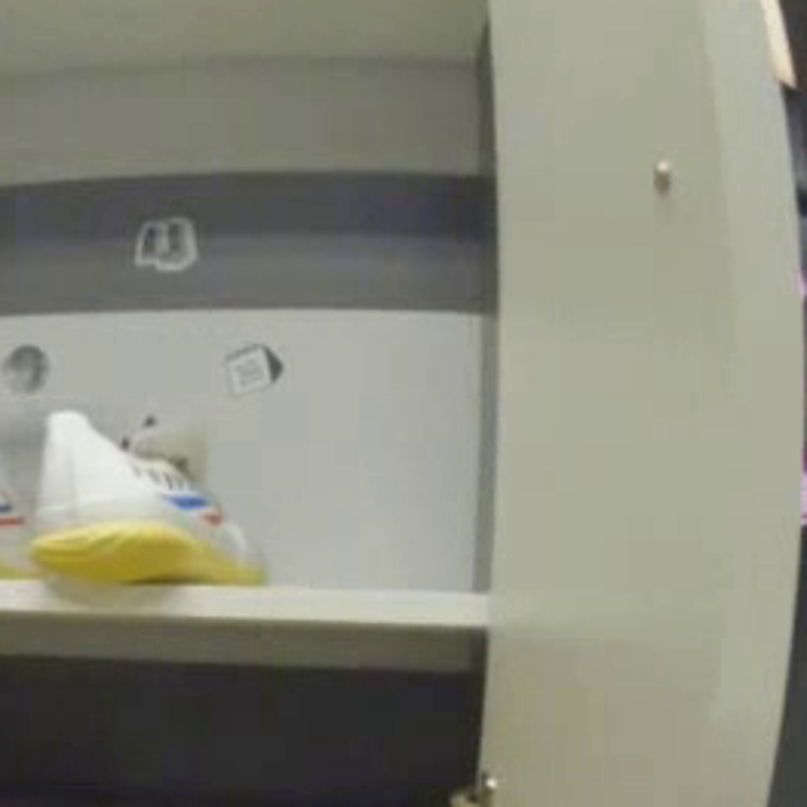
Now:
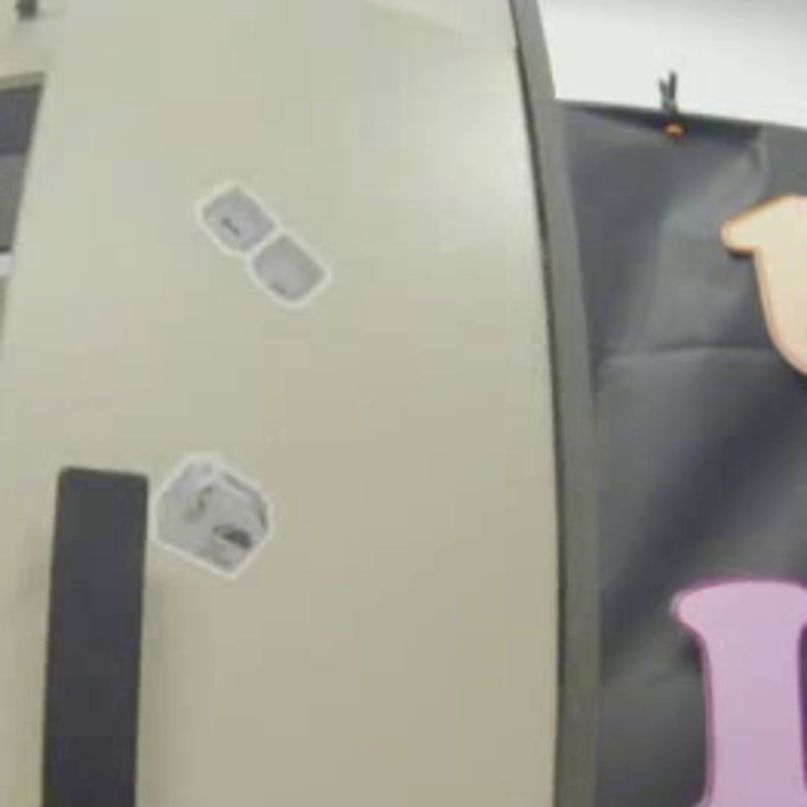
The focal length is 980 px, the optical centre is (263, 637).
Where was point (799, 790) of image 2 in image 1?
[790, 481]
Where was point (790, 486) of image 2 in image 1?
hidden
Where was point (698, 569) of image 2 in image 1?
hidden
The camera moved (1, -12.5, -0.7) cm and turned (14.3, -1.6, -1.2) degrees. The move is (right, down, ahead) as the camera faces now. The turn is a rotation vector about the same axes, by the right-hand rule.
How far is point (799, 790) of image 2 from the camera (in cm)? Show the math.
Match in image 1: (790, 481)
Lens distortion: too large to triangulate
Depth ≈ 88.3 cm
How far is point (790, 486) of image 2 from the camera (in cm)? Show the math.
Match in image 1: hidden, so can't triangulate
Depth ≈ 92.6 cm
